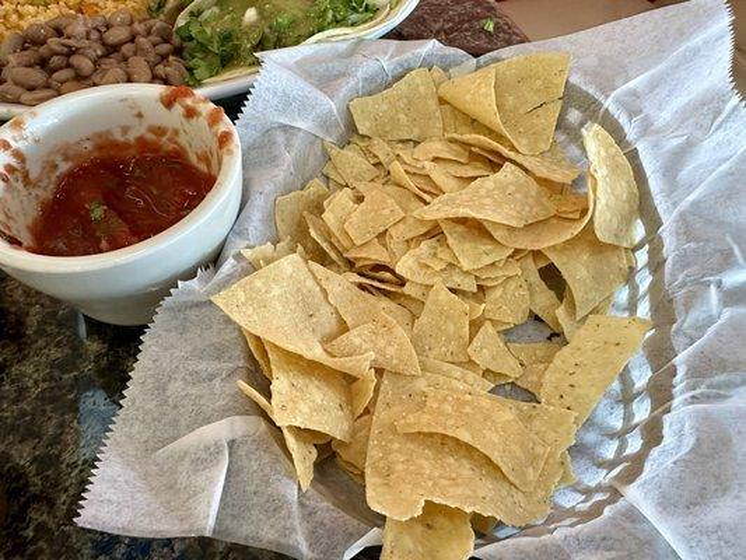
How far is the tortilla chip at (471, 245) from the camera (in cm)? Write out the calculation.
Opposite edges: (440, 221), (494, 262)
True size ~ 3.1 cm
Size in the image = sqrt((494 - 440)**2 + (262 - 221)**2) = 68 px
Focal length ~ 670 px
Depth = focal length * true size / size in the image = 670 * 3.1 / 68 = 30.5 cm
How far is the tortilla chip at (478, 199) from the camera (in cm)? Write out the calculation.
Opposite edges: (419, 217), (518, 167)
True size ~ 5.1 cm
Size in the image = sqrt((518 - 419)**2 + (217 - 167)**2) = 111 px
Depth = focal length * true size / size in the image = 670 * 5.1 / 111 = 30.8 cm
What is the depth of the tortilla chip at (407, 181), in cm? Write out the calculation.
Opposite edges: (391, 162), (428, 202)
True size ~ 2.7 cm
Size in the image = sqrt((428 - 391)**2 + (202 - 162)**2) = 54 px
Depth = focal length * true size / size in the image = 670 * 2.7 / 54 = 33.5 cm
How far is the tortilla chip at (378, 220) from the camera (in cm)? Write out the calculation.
Opposite edges: (347, 233), (394, 199)
True size ~ 2.6 cm
Size in the image = sqrt((394 - 347)**2 + (233 - 199)**2) = 58 px
Depth = focal length * true size / size in the image = 670 * 2.6 / 58 = 30.0 cm
